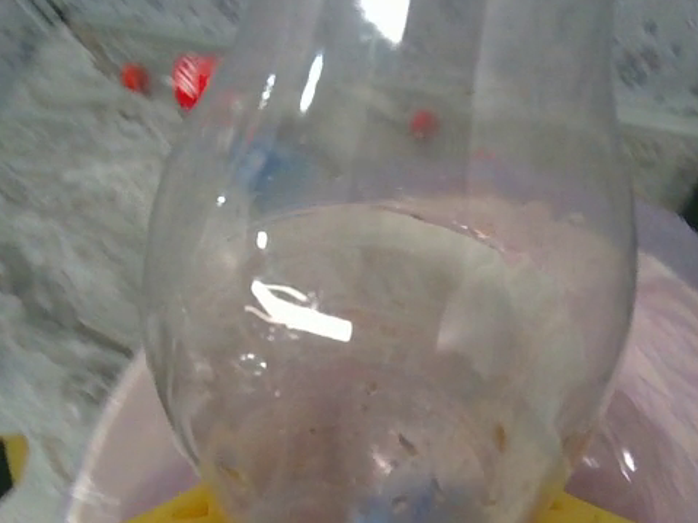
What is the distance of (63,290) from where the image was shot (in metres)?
0.62

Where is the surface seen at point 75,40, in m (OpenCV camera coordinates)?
(-0.369, -0.298, 0.787)

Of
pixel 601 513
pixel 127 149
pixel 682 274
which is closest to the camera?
pixel 601 513

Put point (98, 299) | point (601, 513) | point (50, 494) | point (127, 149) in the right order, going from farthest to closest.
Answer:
point (127, 149) → point (98, 299) → point (50, 494) → point (601, 513)

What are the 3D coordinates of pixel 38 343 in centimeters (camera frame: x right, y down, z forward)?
(-33.0, 8.7, 60.2)

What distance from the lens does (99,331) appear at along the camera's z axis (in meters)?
0.59

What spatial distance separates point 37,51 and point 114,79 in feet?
0.50

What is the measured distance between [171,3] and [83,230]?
31.3cm

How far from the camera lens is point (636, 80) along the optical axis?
1.833ft

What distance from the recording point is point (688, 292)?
197 mm

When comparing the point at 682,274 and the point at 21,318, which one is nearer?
the point at 682,274

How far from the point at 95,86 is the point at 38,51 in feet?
0.43

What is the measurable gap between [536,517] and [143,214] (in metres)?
0.63

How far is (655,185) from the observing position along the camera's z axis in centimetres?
52.7

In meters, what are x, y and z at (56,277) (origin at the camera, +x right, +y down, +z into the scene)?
(-0.324, 0.018, 0.632)

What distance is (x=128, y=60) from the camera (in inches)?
29.39

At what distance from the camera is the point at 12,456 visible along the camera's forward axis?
0.38 m

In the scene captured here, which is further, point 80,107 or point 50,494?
point 80,107

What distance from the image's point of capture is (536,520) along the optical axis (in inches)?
2.85

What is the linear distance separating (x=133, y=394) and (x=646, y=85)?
21.66 inches

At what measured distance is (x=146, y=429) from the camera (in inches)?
8.95

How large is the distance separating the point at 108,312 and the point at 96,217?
0.399 ft

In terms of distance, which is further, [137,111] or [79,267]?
[137,111]
